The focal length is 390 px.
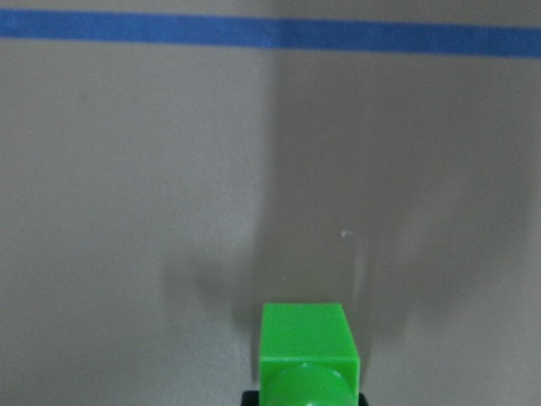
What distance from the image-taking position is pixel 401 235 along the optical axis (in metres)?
0.15

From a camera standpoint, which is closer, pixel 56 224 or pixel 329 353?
pixel 329 353

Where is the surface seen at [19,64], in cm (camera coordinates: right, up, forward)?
(-9.5, 5.2, 14.6)

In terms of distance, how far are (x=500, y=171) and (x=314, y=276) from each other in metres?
0.08

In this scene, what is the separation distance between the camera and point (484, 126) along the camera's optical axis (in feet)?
0.47

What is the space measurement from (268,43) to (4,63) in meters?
0.10

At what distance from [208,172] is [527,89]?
12.2 cm

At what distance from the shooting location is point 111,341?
167 mm

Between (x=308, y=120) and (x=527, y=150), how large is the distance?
8.3cm

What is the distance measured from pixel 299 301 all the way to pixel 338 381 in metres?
0.05

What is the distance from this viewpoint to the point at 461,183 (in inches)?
5.86

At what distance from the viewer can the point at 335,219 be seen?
6.04 inches

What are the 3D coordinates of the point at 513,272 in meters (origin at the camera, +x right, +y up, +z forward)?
(0.096, -0.028, 0.155)

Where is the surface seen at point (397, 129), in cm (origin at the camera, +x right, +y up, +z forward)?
(4.7, 2.7, 14.6)

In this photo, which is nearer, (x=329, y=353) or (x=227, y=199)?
(x=329, y=353)

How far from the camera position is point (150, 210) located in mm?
155

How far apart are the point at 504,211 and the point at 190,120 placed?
4.92 inches

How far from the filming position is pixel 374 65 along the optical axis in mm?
142

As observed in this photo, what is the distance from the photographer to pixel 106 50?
5.69 inches

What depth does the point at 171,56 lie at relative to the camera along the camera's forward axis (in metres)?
0.14

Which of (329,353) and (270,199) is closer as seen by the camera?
(329,353)
